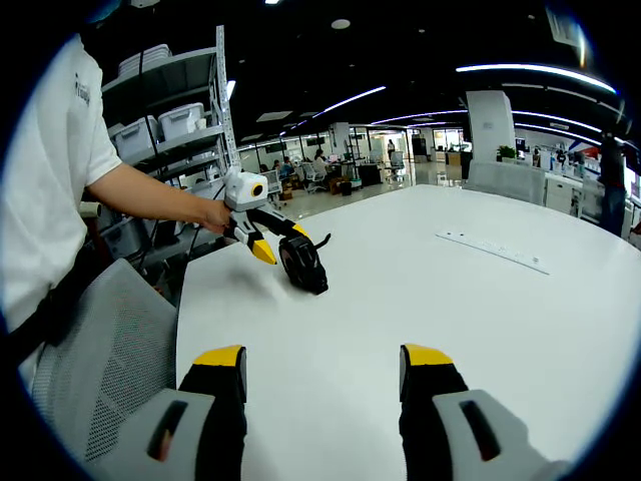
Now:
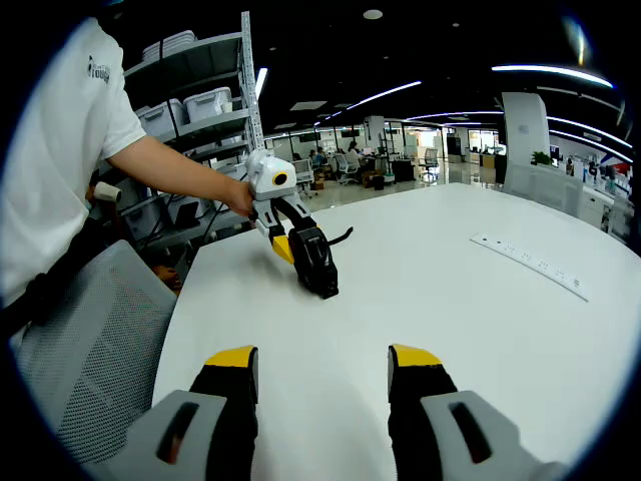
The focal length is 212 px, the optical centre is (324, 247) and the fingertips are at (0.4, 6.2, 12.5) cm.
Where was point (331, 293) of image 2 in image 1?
[322, 289]
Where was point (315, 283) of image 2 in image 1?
[308, 281]
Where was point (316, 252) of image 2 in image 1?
[307, 255]
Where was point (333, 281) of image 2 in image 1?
[322, 279]
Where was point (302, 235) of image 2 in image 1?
[294, 243]
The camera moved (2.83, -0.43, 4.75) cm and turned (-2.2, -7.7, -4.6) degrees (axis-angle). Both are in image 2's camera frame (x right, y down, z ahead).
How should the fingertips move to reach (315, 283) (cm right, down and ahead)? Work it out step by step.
In image 1: (308, 281)
Lens distortion: small
With the camera's turn undone = (308, 281) rotated by (2.2, 7.7, 4.6) degrees = (334, 272)
Shift in x = 334 − 315 = 19 px
Pixels from centre = 334 − 324 = 10 px
Depth = (focal length × move right − pixels from centre × move ahead) / shift = (212 × 2.83 − 10 × 4.75) / 19 = (599.96 − 47.5) / 19 = 552.46 / 19 = 29.1 cm
Right of the camera = (x − centre x) × depth / focal length = (315 − 324) × 29.1 / 212 = -1.2 cm
Down from the camera = (y − centre y) × depth / focal length = (283 − 247) × 29.1 / 212 = 4.9 cm
Offset = (right, down, depth) − fingertips = (-1.2, 4.9, 29.1) − (0.4, 6.2, 12.5) = (-1.6, -1.3, 16.6) cm
Between the fingers? no
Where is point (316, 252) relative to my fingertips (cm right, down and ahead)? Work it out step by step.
In image 1: (307, 255)
Lens distortion: small
With the camera's turn undone = (307, 255) rotated by (2.2, 7.7, 4.6) degrees = (335, 247)
Shift in x = 335 − 316 = 19 px
Pixels from centre = 335 − 324 = 11 px
Depth = (focal length × move right − pixels from centre × move ahead) / shift = (212 × 2.83 − 11 × 4.75) / 19 = (599.96 − 52.25) / 19 = 547.71 / 19 = 28.8 cm
Right of the camera = (x − centre x) × depth / focal length = (316 − 324) × 28.8 / 212 = -1.1 cm
Down from the camera = (y − centre y) × depth / focal length = (252 − 247) × 28.8 / 212 = 0.7 cm
Offset = (right, down, depth) − fingertips = (-1.1, 0.7, 28.8) − (0.4, 6.2, 12.5) = (-1.5, -5.5, 16.3) cm
Between the fingers? no
